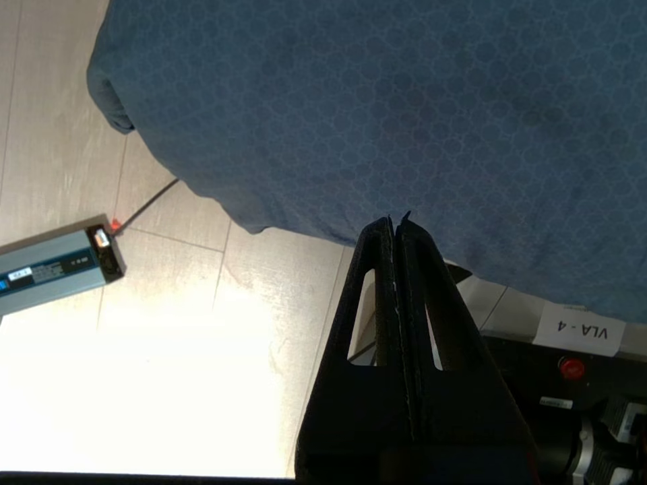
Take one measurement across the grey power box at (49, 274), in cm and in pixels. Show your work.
Real span ~ 9.9 cm
Edges: (39, 241), (57, 298)
Span in the image = sqrt((57 - 39)**2 + (298 - 241)**2) = 60 px
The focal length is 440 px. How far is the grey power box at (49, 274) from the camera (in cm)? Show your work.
Distance = focal length * real span / span in the image = 440 * 9.9 / 60 = 72.6 cm
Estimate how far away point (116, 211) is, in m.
0.736
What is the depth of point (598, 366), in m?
0.531
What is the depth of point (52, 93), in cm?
68.9
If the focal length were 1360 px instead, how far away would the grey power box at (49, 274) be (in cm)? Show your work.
Distance = focal length * real span / span in the image = 1360 * 9.9 / 60 = 224.4 cm
